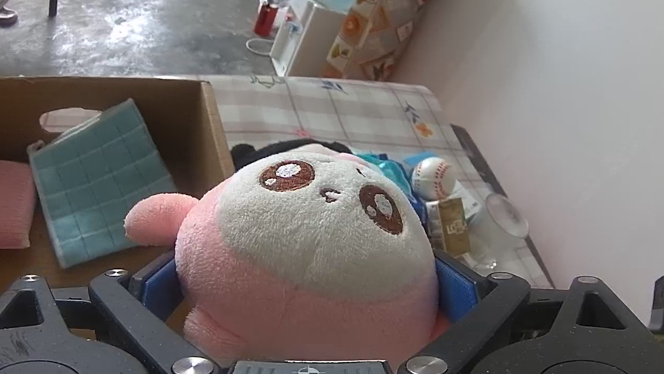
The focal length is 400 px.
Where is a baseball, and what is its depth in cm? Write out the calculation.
Location: (433, 181)
Edge pixels: (424, 159), (440, 199)
Apparent span = sqrt((440 - 424)**2 + (199 - 159)**2) = 43 px
Physical span ~ 5.3 cm
Distance from the camera = focal length * physical span / apparent span = 400 * 5.3 / 43 = 49.3 cm
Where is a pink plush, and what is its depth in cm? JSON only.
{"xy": [307, 255], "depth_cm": 8.9}
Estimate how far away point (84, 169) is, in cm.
34.4
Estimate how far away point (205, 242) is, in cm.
9.5
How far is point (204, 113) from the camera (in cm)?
34.4
